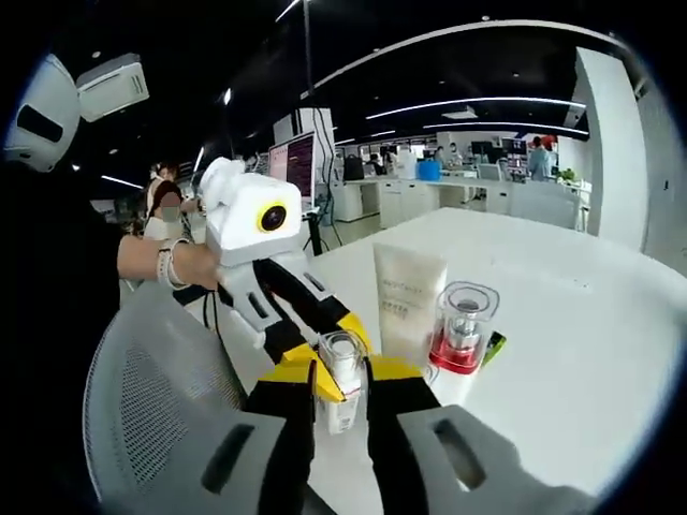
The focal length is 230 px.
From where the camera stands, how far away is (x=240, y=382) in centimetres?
26.2

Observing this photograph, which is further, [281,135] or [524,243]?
[281,135]

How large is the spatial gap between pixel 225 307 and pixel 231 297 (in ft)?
1.196

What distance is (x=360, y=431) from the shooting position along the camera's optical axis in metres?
0.186

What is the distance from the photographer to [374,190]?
3765 mm

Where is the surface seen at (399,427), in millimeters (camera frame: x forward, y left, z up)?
(52, -18, -51)

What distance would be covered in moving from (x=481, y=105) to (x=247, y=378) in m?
5.662

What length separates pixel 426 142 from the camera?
4.656 meters

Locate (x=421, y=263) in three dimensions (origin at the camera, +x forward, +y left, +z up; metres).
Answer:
(0.138, -0.051, -0.004)

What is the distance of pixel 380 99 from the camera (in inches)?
153.04

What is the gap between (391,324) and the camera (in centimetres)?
16.7

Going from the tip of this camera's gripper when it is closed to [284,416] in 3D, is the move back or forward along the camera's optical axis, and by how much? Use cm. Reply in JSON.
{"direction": "back", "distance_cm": 6.4}

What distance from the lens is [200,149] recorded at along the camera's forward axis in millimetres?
3524

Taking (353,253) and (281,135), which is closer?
(353,253)

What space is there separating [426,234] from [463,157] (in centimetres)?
481.2

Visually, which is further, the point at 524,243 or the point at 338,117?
the point at 338,117

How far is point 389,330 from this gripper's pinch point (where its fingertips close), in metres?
0.050

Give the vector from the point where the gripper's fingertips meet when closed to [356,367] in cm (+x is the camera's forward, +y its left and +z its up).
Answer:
(0.9, 0.1, -1.7)

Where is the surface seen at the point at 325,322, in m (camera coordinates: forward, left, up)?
(0.172, 0.012, -0.051)

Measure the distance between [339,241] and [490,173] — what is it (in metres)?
2.473

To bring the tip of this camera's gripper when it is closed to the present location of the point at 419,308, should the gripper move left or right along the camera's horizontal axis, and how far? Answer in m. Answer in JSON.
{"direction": "right", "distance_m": 0.042}

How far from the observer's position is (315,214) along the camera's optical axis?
2.101 feet

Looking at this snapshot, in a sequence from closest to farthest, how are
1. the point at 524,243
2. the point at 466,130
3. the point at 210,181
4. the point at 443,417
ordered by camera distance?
the point at 443,417, the point at 210,181, the point at 524,243, the point at 466,130

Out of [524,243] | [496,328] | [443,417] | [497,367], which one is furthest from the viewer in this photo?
[524,243]

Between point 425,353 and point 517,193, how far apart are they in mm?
1237

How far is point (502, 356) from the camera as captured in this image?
0.232m

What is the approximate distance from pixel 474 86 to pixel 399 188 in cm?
274.5
